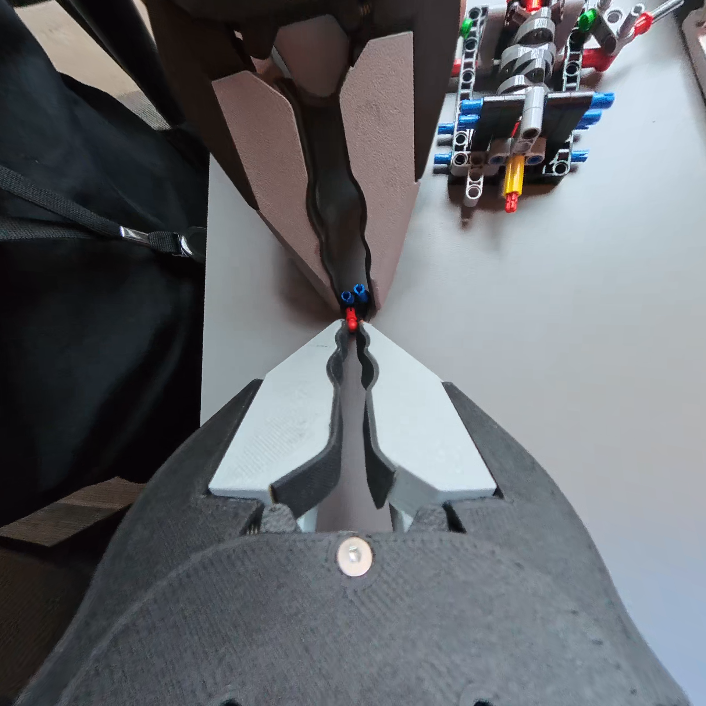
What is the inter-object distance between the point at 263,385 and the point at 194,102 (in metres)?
0.100

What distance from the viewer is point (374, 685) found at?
3.8 centimetres

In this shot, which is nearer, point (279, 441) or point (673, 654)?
point (279, 441)

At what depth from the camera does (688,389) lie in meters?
0.135

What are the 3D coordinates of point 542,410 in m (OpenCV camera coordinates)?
(0.094, 0.028, 0.146)

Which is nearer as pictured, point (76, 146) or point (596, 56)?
point (596, 56)

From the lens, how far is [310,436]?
76mm

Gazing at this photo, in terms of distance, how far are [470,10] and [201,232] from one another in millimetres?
203

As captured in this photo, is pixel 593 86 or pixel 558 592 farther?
pixel 593 86

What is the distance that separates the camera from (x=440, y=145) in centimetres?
16.3

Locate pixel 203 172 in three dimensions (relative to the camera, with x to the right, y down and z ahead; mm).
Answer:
(-140, -168, 276)

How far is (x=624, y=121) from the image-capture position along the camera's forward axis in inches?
5.76

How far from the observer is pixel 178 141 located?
1.008 feet

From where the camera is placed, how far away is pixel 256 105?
10.1 cm

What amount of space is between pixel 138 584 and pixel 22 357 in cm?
19.0

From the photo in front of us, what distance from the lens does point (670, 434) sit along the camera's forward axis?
13.6 centimetres

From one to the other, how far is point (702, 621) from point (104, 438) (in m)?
0.340
